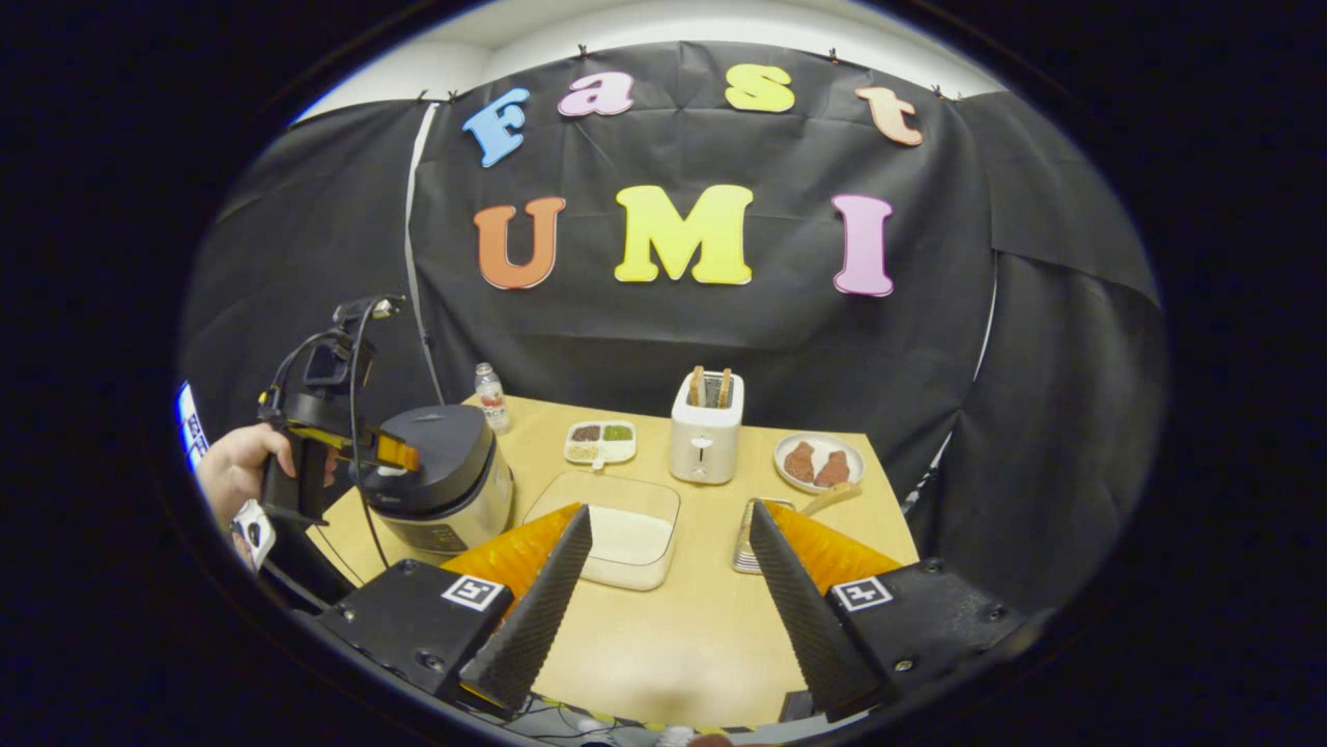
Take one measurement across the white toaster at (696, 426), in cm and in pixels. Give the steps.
Physical size ≈ 11.8 cm
Opposite edges: (672, 423), (737, 431)
Apparent size = sqrt((737 - 672)^2 + (431 - 423)^2) = 65 px
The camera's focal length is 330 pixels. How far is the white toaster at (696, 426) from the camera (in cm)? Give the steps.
Depth = focal length * physical size / apparent size = 330 * 11.8 / 65 = 59.9 cm
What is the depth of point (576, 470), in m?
0.678
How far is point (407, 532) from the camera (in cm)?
30.5
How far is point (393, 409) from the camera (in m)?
0.882
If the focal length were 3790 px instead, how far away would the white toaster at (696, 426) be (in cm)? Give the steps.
Depth = focal length * physical size / apparent size = 3790 * 11.8 / 65 = 688.0 cm
